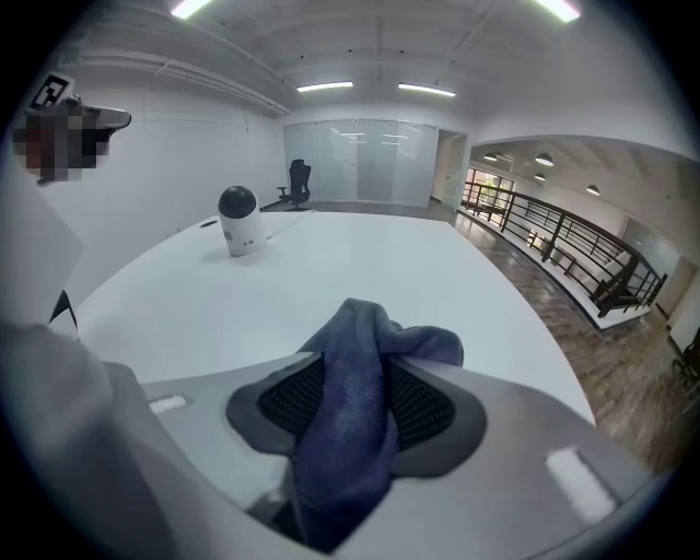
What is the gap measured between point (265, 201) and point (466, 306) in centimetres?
451.7

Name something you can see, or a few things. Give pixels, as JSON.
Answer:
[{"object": "cloth", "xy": [350, 427]}]

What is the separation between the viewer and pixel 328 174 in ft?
12.487

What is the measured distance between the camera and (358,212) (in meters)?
3.259

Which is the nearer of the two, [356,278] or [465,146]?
[356,278]

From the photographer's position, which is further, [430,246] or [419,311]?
[430,246]

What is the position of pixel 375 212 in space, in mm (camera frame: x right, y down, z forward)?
(397, -1334, 3286)

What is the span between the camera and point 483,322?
14.7cm

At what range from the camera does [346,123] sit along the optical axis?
10.069ft

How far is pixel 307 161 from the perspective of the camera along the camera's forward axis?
363.7 cm

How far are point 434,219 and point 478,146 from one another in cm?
261.7

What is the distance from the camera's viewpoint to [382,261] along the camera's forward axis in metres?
0.239

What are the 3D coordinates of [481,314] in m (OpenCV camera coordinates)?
(0.139, 0.042, 0.156)

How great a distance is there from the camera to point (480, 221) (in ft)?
10.573

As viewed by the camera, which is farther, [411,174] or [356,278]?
[411,174]

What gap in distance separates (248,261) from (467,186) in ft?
18.031

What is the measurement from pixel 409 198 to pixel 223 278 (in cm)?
459.9

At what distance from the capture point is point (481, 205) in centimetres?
375.1
